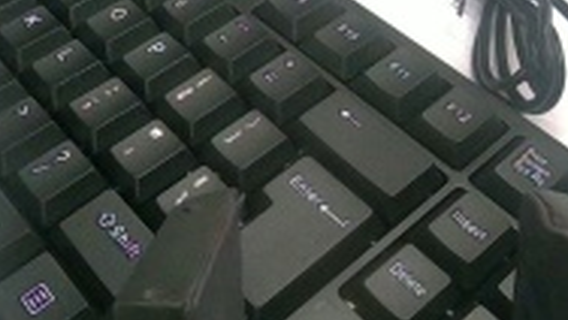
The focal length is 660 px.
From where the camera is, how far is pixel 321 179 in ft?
0.48

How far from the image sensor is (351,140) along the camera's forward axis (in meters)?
0.15

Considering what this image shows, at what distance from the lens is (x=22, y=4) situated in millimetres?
190

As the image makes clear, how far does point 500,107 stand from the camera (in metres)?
0.16

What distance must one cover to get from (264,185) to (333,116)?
0.02m

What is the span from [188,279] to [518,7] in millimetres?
149

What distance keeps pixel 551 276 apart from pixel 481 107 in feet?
0.26

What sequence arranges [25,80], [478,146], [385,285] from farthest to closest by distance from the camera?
[25,80], [478,146], [385,285]

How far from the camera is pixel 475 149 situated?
15.0 cm

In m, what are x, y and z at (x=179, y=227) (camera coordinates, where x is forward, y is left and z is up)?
(0.087, 0.013, -0.009)

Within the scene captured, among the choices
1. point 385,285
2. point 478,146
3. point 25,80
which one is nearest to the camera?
point 385,285

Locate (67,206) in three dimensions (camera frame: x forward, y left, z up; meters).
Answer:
(0.148, 0.047, -0.011)

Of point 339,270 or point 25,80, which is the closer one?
point 339,270

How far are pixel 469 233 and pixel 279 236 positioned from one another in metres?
0.04

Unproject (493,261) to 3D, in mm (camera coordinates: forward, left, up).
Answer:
(132, -43, -21)

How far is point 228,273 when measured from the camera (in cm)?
8.7

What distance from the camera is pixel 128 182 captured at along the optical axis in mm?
151

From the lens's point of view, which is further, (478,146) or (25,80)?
(25,80)

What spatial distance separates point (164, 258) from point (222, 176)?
0.07 metres

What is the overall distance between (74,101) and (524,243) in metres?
0.12

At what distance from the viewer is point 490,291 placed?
0.13 metres

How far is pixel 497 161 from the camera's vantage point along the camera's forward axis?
5.75 inches
